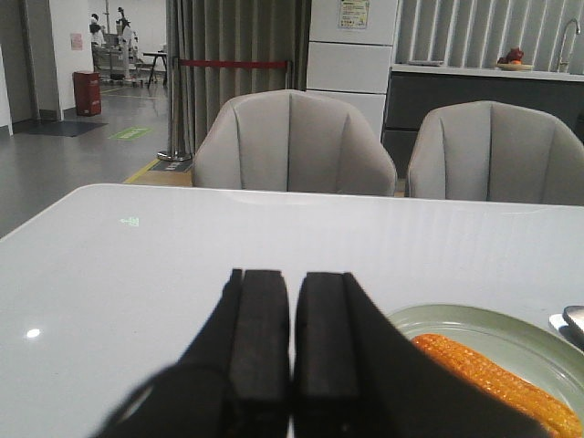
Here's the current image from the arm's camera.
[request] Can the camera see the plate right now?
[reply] Yes.
